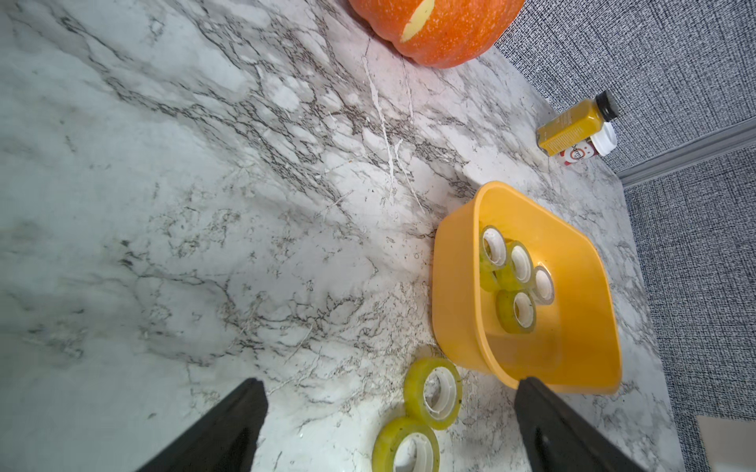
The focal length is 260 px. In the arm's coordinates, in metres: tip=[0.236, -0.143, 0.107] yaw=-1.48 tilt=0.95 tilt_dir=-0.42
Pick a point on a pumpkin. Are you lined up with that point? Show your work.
Pumpkin: pixel (442, 33)
Going straight down, the gripper lands at: (302, 365)
Gap right in the picture ≈ 0.084 m
Gap up in the picture ≈ 0.265 m
Picture right, in the arm's axes = (cos(yaw), sin(yaw)) = (cos(-1.48), sin(-1.48)) = (0.091, -0.996)
Picture up, in the arm's axes = (-sin(yaw), cos(yaw)) = (0.996, 0.091)
Move = gap right · picture right + gap up · picture up = 0.084 · (0.091, -0.996) + 0.265 · (0.996, 0.091) = (0.272, -0.060) m
New position = tip + move = (0.236, -0.143) + (0.272, -0.060) = (0.508, -0.203) m
Length of the move = √(0.272² + (-0.060)²) = 0.279 m
Lined up (within 0.02 m)? 0.279 ≥ 0.02, so no
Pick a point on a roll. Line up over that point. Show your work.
Roll: pixel (437, 412)
Going straight down, the gripper lands at: (302, 365)
Gap right in the picture ≈ 0.104 m
Gap up in the picture ≈ -0.037 m
Picture right, in the arm's axes = (cos(yaw), sin(yaw)) = (cos(-1.48), sin(-1.48)) = (0.091, -0.996)
Picture up, in the arm's axes = (-sin(yaw), cos(yaw)) = (0.996, 0.091)
Move = gap right · picture right + gap up · picture up = 0.104 · (0.091, -0.996) + (-0.037) · (0.996, 0.091) = (-0.027, -0.107) m
New position = tip + move = (0.236, -0.143) + (-0.027, -0.107) = (0.209, -0.250) m
Length of the move = √((-0.027)² + (-0.107)²) = 0.110 m
Already lined up (within 0.02 m)? 0.110 ≥ 0.02, so no
